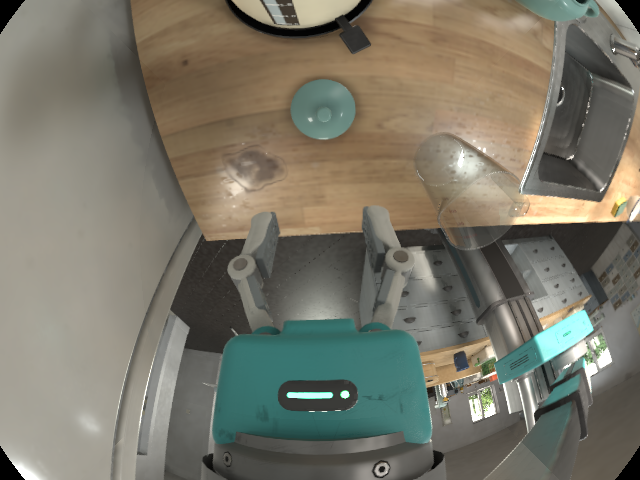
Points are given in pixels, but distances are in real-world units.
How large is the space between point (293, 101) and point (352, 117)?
0.265ft

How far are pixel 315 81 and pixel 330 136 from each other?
8.0 cm

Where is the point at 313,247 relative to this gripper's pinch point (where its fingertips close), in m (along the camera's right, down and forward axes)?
(-0.050, 0.064, 1.656)

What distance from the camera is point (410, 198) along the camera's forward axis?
0.379 meters

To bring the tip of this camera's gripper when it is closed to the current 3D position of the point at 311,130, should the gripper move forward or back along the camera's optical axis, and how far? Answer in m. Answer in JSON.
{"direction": "forward", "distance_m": 0.163}

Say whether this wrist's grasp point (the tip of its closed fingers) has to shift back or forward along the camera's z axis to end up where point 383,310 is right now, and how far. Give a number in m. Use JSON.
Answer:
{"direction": "back", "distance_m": 0.041}

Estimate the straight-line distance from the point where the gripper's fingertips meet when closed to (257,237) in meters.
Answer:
0.033

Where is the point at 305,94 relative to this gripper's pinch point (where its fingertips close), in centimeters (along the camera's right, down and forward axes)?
(-1.8, -17.7, 12.8)

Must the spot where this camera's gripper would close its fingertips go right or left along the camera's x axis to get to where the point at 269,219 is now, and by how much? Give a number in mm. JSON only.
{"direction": "left", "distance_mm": 26}

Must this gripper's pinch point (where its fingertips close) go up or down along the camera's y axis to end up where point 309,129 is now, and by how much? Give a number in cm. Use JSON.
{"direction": "up", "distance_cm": 14.2}

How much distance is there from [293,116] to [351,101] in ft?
0.259

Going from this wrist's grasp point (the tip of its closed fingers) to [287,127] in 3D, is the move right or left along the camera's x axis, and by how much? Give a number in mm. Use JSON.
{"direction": "left", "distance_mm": 46}

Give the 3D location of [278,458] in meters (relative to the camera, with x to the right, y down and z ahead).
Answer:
(-0.008, 0.042, 0.029)

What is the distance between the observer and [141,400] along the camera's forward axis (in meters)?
0.244

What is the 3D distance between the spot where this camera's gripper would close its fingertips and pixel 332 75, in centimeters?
24.0

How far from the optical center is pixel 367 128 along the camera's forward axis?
295 millimetres

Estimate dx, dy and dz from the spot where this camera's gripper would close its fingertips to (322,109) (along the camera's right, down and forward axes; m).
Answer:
(0.003, -0.149, 0.122)

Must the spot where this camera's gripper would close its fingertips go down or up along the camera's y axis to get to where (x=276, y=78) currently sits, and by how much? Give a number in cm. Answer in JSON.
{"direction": "up", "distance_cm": 20.4}

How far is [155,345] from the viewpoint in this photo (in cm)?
32.7

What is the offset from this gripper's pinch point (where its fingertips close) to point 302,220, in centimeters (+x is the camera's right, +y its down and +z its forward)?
(-3.2, -2.9, 29.4)
